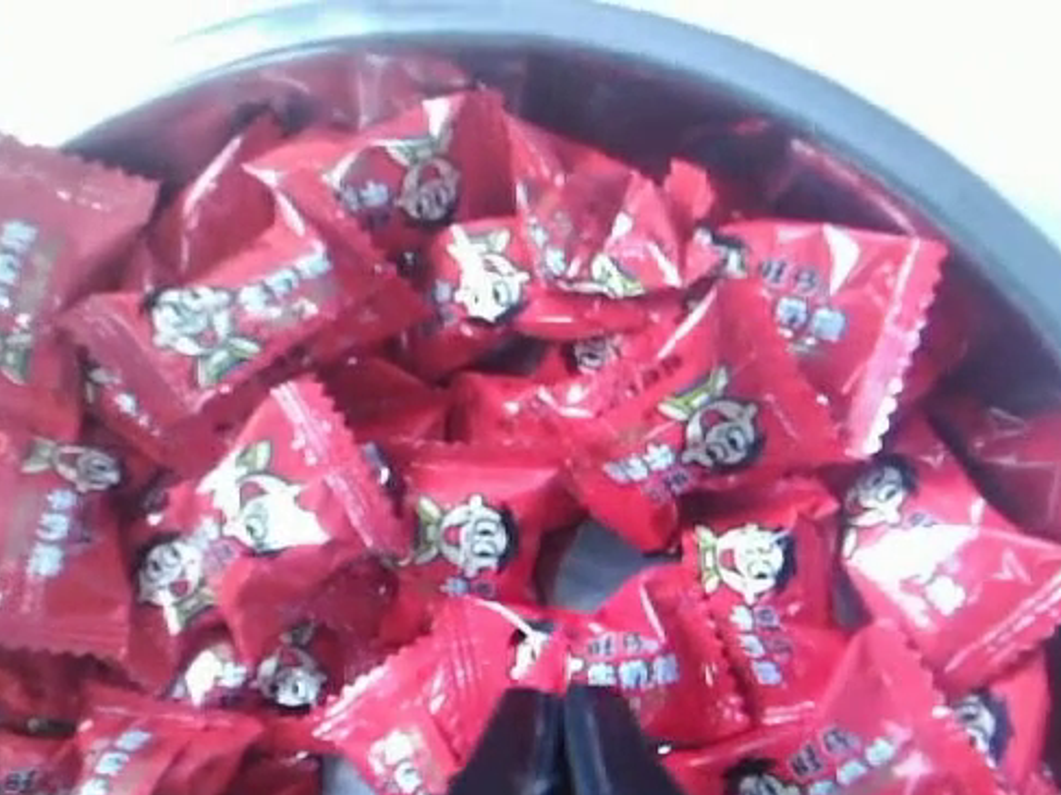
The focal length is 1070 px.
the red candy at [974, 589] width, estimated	21 millimeters
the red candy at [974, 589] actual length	33 millimeters
